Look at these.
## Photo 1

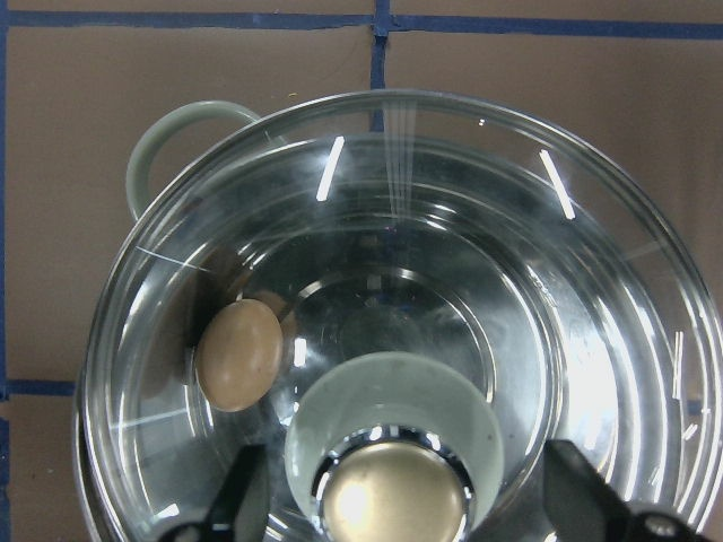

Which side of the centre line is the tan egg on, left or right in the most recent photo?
left
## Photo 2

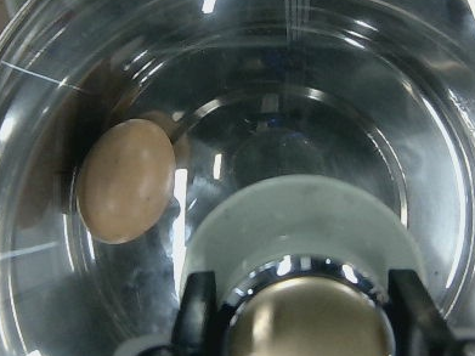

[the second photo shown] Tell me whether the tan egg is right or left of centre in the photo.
left
